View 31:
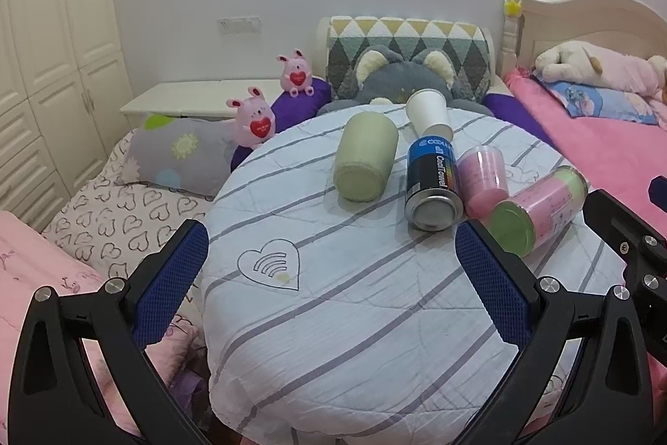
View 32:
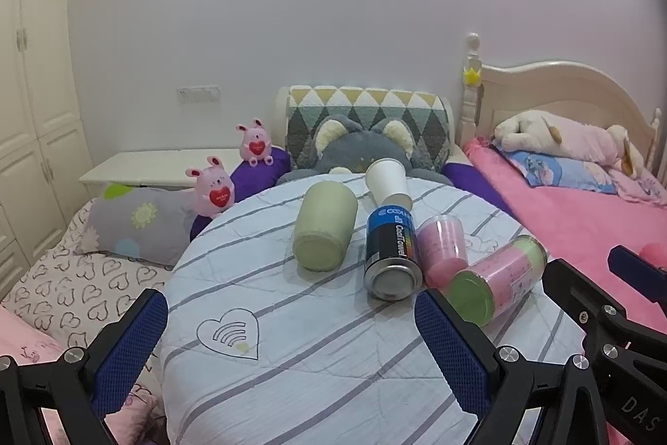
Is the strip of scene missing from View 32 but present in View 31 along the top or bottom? bottom
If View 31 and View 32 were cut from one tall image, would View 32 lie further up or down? up
